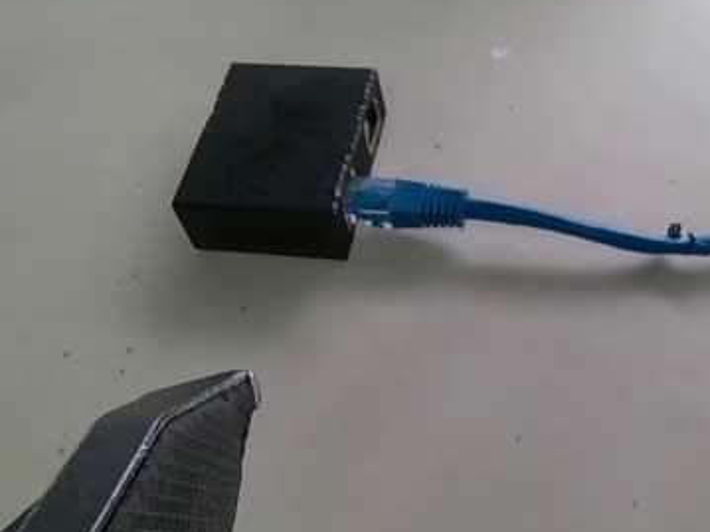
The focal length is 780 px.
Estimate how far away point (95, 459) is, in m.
0.07
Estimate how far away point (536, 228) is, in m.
0.22
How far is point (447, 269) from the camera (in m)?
0.21
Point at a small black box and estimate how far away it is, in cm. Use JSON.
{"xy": [291, 135], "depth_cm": 21.4}
